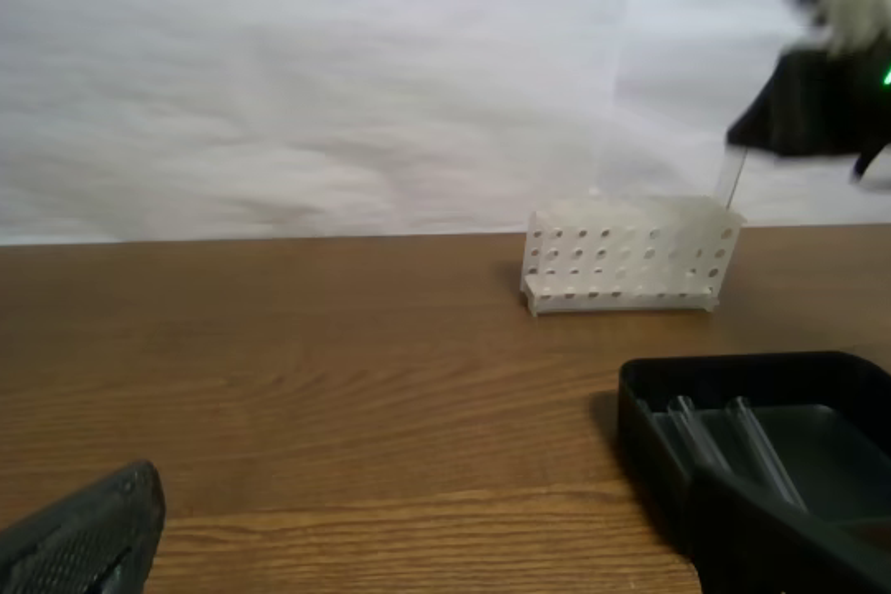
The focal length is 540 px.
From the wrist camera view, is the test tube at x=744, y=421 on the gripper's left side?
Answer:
No
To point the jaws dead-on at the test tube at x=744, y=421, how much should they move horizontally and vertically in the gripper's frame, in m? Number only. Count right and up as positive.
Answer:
[0.210, -0.165]
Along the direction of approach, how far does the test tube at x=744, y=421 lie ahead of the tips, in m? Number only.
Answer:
0.232
